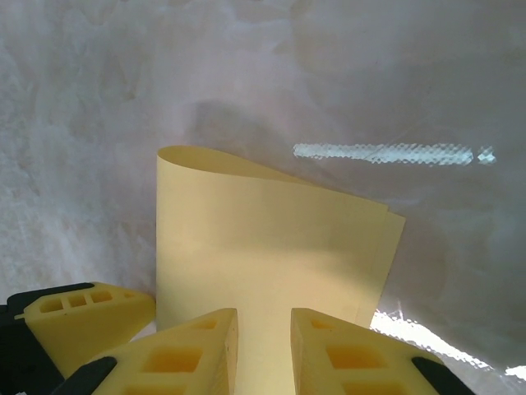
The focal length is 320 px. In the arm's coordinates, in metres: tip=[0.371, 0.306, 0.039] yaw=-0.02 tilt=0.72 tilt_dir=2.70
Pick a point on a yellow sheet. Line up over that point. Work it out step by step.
Yellow sheet: at (256, 240)
Where the gripper would land: (308, 292)
Offset right in the picture ≈ -0.016 m
Offset up in the picture ≈ 0.018 m
Picture right, in the arm's axes = (cos(yaw), sin(yaw)) = (cos(-0.02), sin(-0.02)) = (1.000, -0.020)
Picture up, in the arm's axes = (-sin(yaw), cos(yaw)) = (0.020, 1.000)
Move = offset right * picture right + offset up * picture up = -0.016 * (1.000, -0.020) + 0.018 * (0.020, 1.000) = (-0.016, 0.018) m
Goal = tip + move = (0.371, 0.306) + (-0.016, 0.018) = (0.355, 0.324) m
Length of the move = sqrt((-0.016)^2 + 0.018^2) = 0.024 m
Lined up already (within 0.02 m)? 0.024 >= 0.02, so no
